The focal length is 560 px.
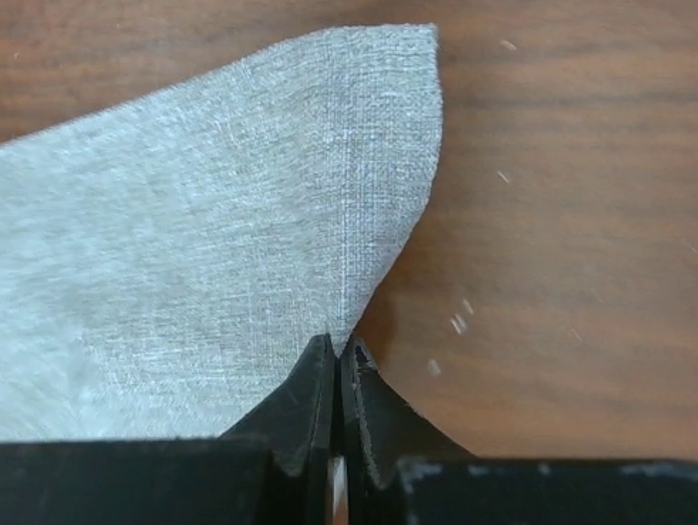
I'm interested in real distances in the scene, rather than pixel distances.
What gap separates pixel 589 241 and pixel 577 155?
0.027m

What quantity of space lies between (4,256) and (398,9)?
157 millimetres

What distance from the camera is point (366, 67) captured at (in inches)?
6.06

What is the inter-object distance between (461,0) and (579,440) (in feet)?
0.504

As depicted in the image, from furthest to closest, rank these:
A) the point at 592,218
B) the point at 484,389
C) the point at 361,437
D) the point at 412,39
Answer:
the point at 484,389 → the point at 592,218 → the point at 412,39 → the point at 361,437

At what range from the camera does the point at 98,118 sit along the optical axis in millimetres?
178

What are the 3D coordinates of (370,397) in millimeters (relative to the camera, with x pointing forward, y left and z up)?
(98, -4, -24)

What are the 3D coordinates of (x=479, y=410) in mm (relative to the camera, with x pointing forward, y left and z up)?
(202, -48, -54)

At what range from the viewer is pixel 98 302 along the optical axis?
0.640 feet

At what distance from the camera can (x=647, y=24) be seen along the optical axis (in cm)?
15.7

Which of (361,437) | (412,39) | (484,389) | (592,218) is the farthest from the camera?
(484,389)

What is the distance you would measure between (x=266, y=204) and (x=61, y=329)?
0.301 feet

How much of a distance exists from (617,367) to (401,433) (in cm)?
13.7

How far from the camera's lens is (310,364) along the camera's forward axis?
0.389 feet

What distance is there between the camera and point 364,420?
8.8 cm

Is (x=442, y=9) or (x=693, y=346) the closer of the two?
(x=442, y=9)

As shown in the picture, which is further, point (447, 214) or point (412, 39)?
point (447, 214)

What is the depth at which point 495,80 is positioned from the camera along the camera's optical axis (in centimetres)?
16.6

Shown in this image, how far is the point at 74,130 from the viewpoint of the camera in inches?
7.09

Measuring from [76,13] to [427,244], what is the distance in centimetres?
13.2

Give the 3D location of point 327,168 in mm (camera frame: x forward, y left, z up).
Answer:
(161, 6, 27)

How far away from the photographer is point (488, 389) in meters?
0.199
